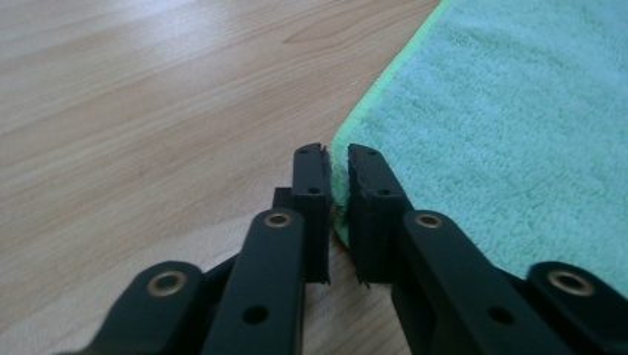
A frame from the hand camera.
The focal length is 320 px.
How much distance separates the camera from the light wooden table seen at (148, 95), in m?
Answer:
around 0.13 meters
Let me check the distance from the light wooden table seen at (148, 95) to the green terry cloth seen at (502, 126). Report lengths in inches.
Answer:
around 6 inches
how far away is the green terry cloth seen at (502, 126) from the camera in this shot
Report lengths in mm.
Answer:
around 128 millimeters
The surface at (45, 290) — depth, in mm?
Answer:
around 90 millimeters
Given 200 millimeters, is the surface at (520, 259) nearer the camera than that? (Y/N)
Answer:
Y
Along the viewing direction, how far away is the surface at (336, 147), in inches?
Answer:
around 4 inches
